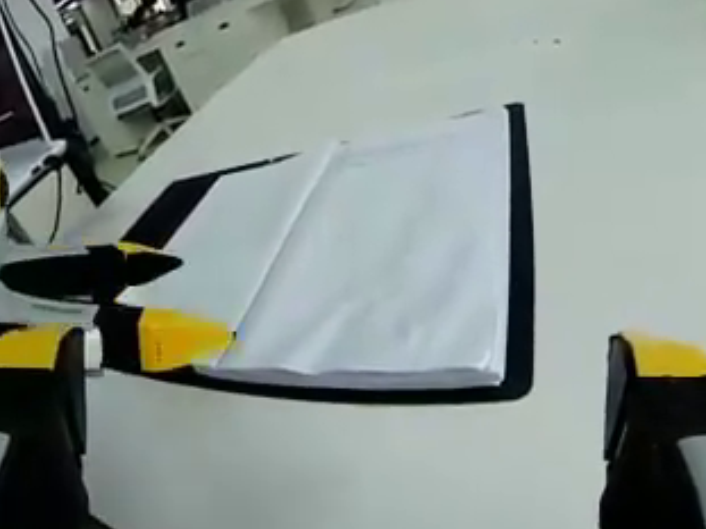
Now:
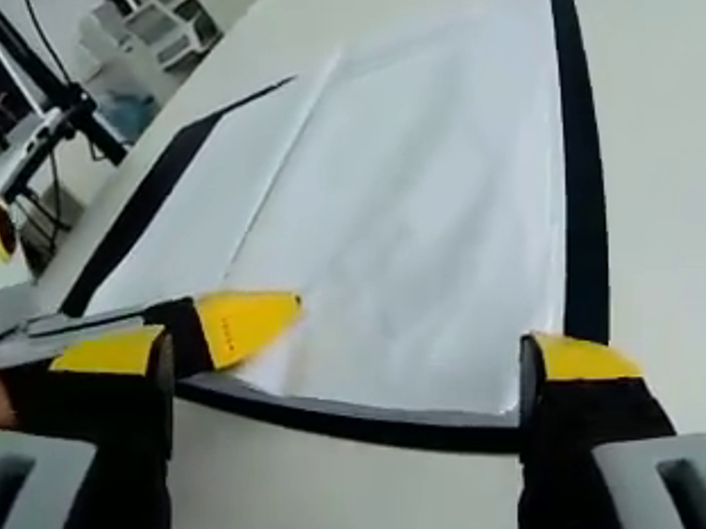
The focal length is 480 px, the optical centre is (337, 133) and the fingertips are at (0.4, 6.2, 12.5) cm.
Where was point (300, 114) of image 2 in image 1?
[303, 191]
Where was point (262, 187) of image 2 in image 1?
[273, 246]
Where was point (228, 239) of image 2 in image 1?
[246, 284]
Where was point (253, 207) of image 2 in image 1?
[267, 261]
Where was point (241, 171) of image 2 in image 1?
[248, 231]
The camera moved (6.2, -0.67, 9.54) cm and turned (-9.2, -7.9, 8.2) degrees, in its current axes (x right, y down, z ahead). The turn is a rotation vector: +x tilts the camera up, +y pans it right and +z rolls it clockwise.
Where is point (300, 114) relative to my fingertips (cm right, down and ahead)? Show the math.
Same point in image 1: (303, 191)
Lens distortion: small
Corrected for the turn = (303, 191) rotated by (9.2, 7.9, -8.2) degrees = (372, 113)
Shift in x = 372 - 300 = 72 px
Pixels from centre = 372 - 337 = 35 px
Depth = (focal length * move right - pixels from centre * move ahead) / shift = (480 * 6.2 - 35 * 9.54) / 72 = (2976 - 333.9) / 72 = 2642.1 / 72 = 36.7 cm
Right of the camera = (x - centre x) * depth / focal length = (300 - 337) * 36.7 / 480 = -2.8 cm
Down from the camera = (y - centre y) * depth / focal length = (114 - 133) * 36.7 / 480 = -1.5 cm
Offset = (right, down, depth) - fingertips = (-2.8, -1.5, 36.7) - (0.4, 6.2, 12.5) = (-3.2, -7.7, 24.2) cm
Between the fingers? no
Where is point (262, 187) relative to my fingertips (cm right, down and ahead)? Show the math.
Same point in image 1: (273, 246)
Lens distortion: small
Corrected for the turn = (273, 246) rotated by (9.2, 7.9, -8.2) degrees = (351, 170)
Shift in x = 351 - 262 = 89 px
Pixels from centre = 351 - 337 = 14 px
Depth = (focal length * move right - pixels from centre * move ahead) / shift = (480 * 6.2 - 14 * 9.54) / 89 = (2976 - 133.56) / 89 = 2842.44 / 89 = 31.9 cm
Right of the camera = (x - centre x) * depth / focal length = (262 - 337) * 31.9 / 480 = -5.0 cm
Down from the camera = (y - centre y) * depth / focal length = (187 - 133) * 31.9 / 480 = 3.6 cm
Offset = (right, down, depth) - fingertips = (-5.0, 3.6, 31.9) - (0.4, 6.2, 12.5) = (-5.4, -2.6, 19.4) cm
Between the fingers? no
